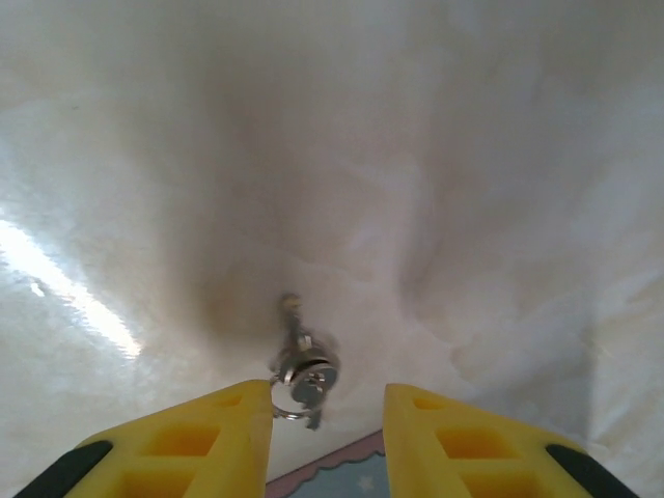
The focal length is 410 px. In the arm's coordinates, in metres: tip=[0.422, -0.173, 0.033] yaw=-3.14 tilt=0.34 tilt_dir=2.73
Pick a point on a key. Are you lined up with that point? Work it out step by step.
Key: pixel (303, 368)
Spot straight below the gripper: (310, 353)
Gap right in the picture ≈ -0.002 m
Gap up in the picture ≈ -0.003 m
Picture right, in the arm's axes = (cos(yaw), sin(yaw)) = (cos(-3.14), sin(-3.14)) = (-1.000, -0.002)
Picture up, in the arm's axes = (-sin(yaw), cos(yaw)) = (0.002, -1.000)
Move = gap right × picture right + gap up × picture up = -0.002 × (-1.000, -0.002) + (-0.003) × (0.002, -1.000) = (0.002, 0.003) m
New position = tip + move = (0.422, -0.173) + (0.002, 0.003) = (0.424, -0.170) m
Distance to move = √(0.002² + 0.003²) = 0.004 m
Lined up (within 0.02 m)? 0.004 < 0.02, so yes
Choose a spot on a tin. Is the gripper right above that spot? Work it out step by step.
Tin: pixel (332, 479)
Spot straight below the gripper: (310, 353)
Gap right in the picture ≈ 0.004 m
Gap up in the picture ≈ -0.053 m
Picture right, in the arm's axes = (cos(yaw), sin(yaw)) = (cos(-3.14), sin(-3.14)) = (-1.000, -0.002)
Picture up, in the arm's axes = (-sin(yaw), cos(yaw)) = (0.002, -1.000)
Move = gap right × picture right + gap up × picture up = 0.004 × (-1.000, -0.002) + (-0.053) × (0.002, -1.000) = (-0.004, 0.053) m
New position = tip + move = (0.422, -0.173) + (-0.004, 0.053) = (0.418, -0.120) m
Distance to move = √((-0.004)² + 0.053²) = 0.053 m
Lined up (within 0.02 m)? 0.053 ≥ 0.02, so no
